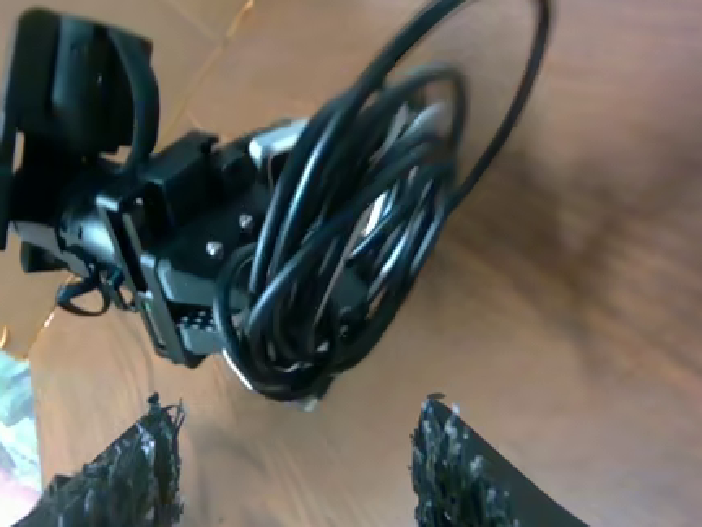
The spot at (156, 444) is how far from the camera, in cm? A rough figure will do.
8

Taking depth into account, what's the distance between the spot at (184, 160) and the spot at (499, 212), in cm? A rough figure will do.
20

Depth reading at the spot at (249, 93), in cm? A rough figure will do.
65

